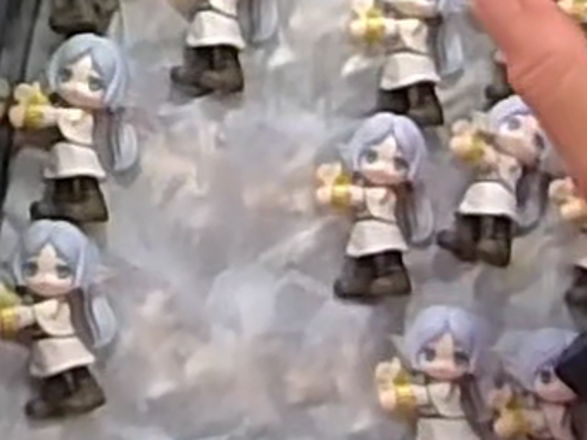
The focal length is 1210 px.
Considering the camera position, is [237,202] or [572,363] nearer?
[572,363]

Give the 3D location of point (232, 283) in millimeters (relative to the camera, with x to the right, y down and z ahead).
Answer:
(-22, 22, 425)

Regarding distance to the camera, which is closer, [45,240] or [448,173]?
[45,240]

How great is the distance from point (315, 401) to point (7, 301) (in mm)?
112

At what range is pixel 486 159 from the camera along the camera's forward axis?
0.435m

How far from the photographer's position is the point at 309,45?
1.483 ft

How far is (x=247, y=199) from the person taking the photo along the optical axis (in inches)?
17.02

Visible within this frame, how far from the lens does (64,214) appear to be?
1.317ft

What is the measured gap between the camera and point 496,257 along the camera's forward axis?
0.426m

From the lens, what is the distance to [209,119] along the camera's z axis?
0.434 m

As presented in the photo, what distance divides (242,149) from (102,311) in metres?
0.077

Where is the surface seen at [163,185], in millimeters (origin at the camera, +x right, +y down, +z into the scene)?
(-46, -12, 426)

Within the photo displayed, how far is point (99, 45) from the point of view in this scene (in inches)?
15.99

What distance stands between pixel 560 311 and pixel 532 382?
0.037 metres

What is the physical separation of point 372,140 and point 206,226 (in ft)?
0.213

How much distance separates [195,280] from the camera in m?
0.423

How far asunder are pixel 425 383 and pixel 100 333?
0.112 metres

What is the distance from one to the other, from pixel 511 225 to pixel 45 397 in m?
0.172

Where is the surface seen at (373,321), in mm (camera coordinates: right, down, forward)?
(28, 36, 426)

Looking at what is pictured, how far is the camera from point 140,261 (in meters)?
0.416
